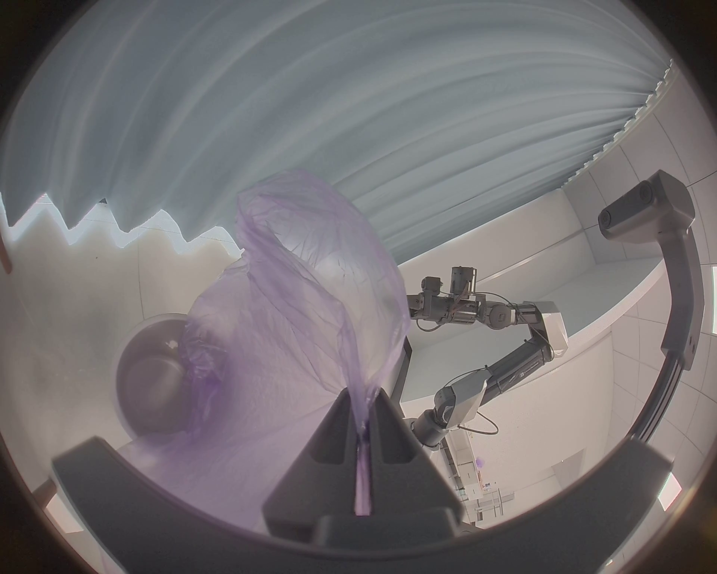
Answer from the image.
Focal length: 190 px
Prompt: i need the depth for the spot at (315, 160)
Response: It's roughly 0.48 m from the lens.

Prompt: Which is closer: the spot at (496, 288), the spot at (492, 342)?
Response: That's the spot at (492, 342).

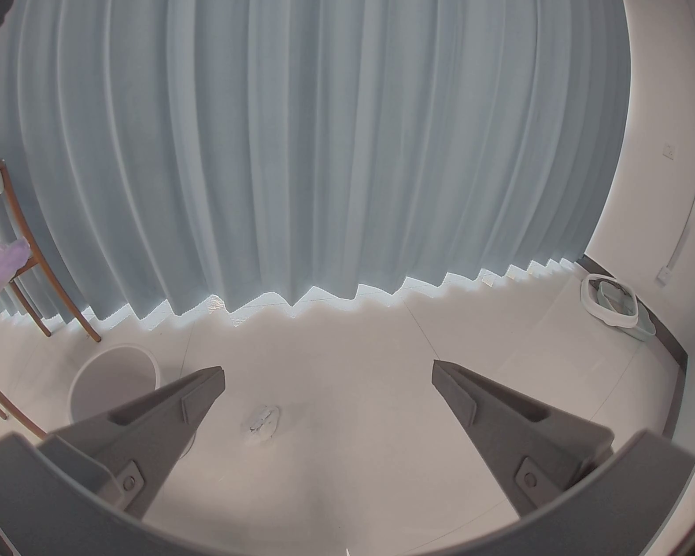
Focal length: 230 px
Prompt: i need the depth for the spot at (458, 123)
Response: It's roughly 0.51 m from the lens.

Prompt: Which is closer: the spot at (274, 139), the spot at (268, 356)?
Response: That's the spot at (274, 139).

